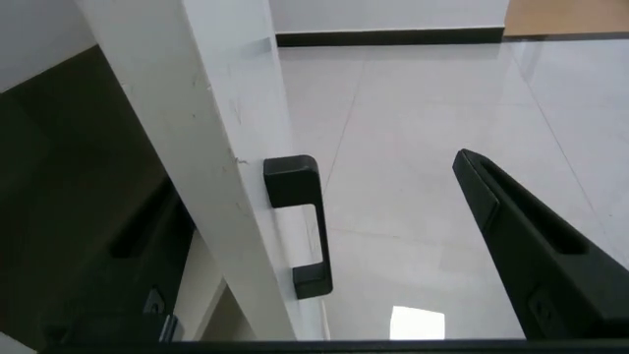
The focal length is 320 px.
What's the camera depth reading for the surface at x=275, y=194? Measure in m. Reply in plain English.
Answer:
I'd estimate 0.132 m.
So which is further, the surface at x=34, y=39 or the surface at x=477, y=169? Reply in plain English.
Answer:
That's the surface at x=34, y=39.
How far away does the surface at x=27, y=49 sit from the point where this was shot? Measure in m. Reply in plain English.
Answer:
About 0.189 m from the camera.
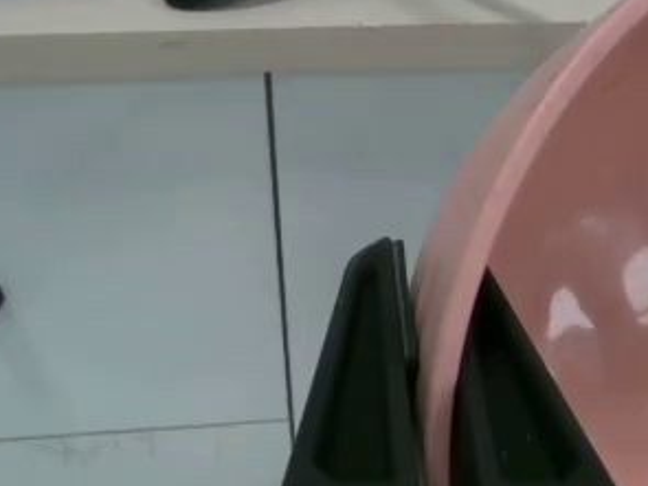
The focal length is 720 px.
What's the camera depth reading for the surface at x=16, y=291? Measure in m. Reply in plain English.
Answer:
I'd estimate 0.368 m.
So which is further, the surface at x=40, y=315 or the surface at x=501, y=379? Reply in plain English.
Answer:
That's the surface at x=40, y=315.
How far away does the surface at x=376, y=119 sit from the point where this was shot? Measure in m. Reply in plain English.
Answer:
About 0.319 m from the camera.
